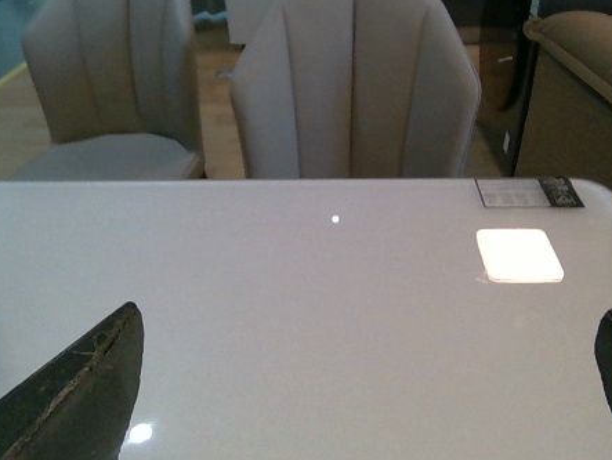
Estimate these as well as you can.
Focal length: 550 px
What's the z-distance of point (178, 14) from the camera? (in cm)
119.7 cm, roughly.
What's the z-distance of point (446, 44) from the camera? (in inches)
About 36.6 in.
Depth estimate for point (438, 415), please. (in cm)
Close to 49.2 cm.
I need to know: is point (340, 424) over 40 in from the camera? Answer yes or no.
No.
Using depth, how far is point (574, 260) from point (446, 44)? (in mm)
About 454 mm, straight-line.
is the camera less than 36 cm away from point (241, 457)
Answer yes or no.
No.
